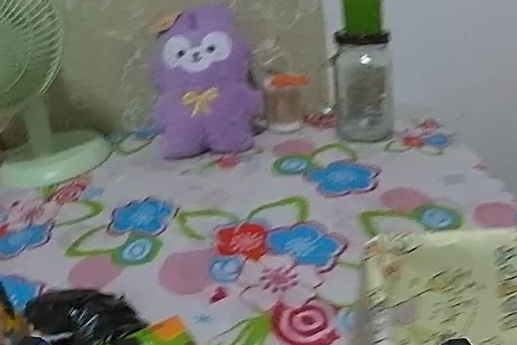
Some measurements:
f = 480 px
(1) What is the camera-frame offset (left/right, up/down, forward/back) of the plush @ (201, 66) relative to the green lid @ (362, 10)?
Solution: 19.7 centimeters left, 5.8 centimeters down, 6.2 centimeters forward
(2) Check this for me: is the plush narrower than 30 centimeters? Return a boolean.
Solution: True
